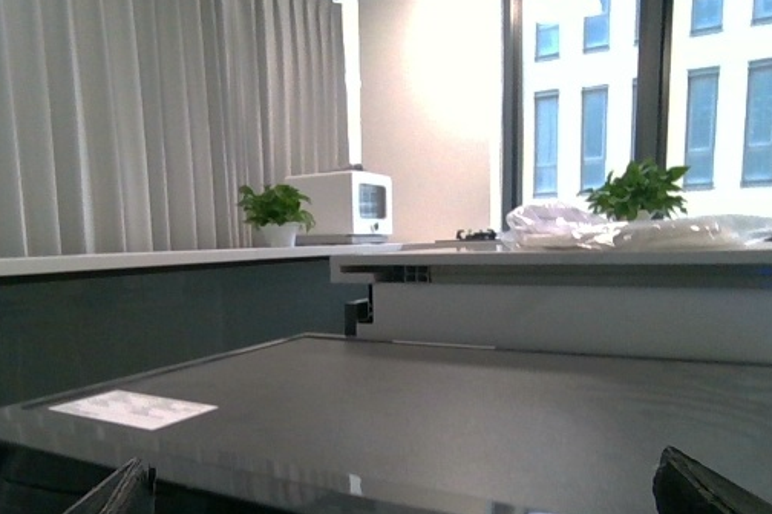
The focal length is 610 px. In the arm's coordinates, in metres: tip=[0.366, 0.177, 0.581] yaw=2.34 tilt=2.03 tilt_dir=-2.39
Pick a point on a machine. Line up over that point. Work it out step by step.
Machine: pixel (461, 415)
Spot straight below the gripper: below the image
Error right in the image ≈ 0.087 m
Error up in the image ≈ 0.375 m
Image right, in the arm's axes = (cos(yaw), sin(yaw)) = (cos(2.34), sin(2.34)) = (-0.696, 0.718)
Image up, in the arm's axes = (-sin(yaw), cos(yaw)) = (-0.718, -0.696)
Move = error right × image right + error up × image up = 0.087 × (-0.696, 0.718) + 0.375 × (-0.718, -0.696) = (-0.330, -0.199) m
Goal = tip + move = (0.366, 0.177) + (-0.330, -0.199) = (0.036, -0.022) m
Distance to move = √((-0.330)² + (-0.199)²) = 0.385 m
Lined up already (within 0.02 m)? 0.385 ≥ 0.02, so no
